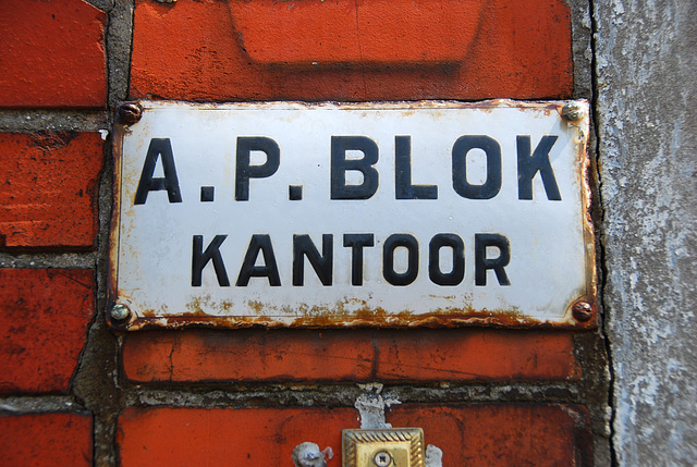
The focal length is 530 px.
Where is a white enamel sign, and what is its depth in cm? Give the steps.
Location: (352, 216)
Edges: (113, 219), (587, 212)
Size in pixels = √((587 - 113)² + (219 - 212)²) = 474 px
Physical size ≈ 21.9 cm
Distance from the camera = focal length · physical size / size in pixels = 530 · 21.9 / 474 = 24.5 cm
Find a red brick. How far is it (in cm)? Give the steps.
Location: (347, 355)
Edges: (122, 358), (573, 355)
Size in pixels = √((573 - 122)² + (358 - 355)²) = 451 px
Physical size ≈ 20.7 cm
Distance from the camera = focal length · physical size / size in pixels = 530 · 20.7 / 451 = 24.3 cm
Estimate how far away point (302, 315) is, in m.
0.243
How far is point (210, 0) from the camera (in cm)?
26.4
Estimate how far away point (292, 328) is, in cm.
24.4
